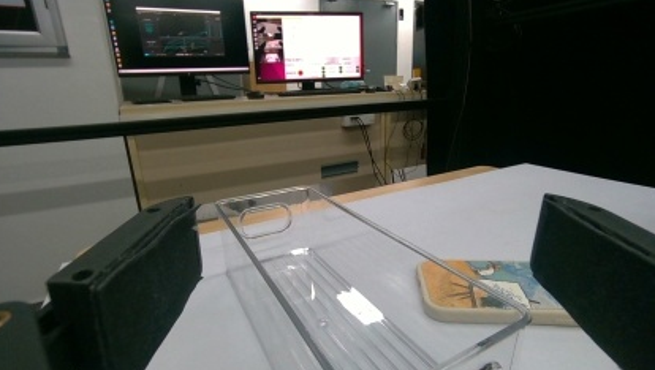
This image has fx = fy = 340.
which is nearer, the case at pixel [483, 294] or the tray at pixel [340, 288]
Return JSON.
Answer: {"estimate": "case"}
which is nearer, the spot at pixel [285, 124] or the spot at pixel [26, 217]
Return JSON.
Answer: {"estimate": "spot at pixel [26, 217]"}
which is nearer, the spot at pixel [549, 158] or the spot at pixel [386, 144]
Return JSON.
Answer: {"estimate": "spot at pixel [549, 158]"}
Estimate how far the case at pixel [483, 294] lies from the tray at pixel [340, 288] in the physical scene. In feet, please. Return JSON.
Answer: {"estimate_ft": 0.5}
